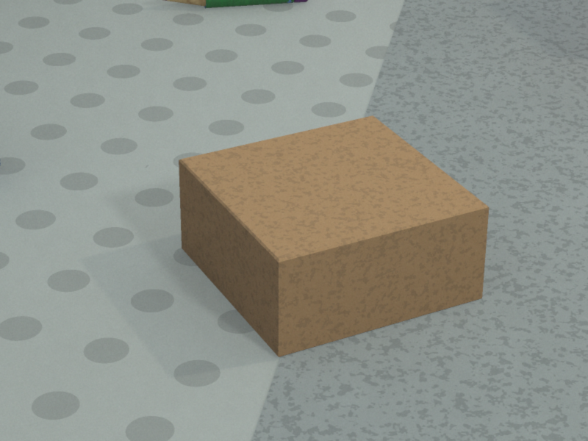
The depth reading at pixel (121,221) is 78 centimetres.
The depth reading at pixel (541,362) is 68 centimetres.
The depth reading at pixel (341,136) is 75 centimetres.
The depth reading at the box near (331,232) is 67 centimetres.
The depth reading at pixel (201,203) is 72 centimetres.
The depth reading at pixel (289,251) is 66 centimetres.
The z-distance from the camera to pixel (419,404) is 65 centimetres.
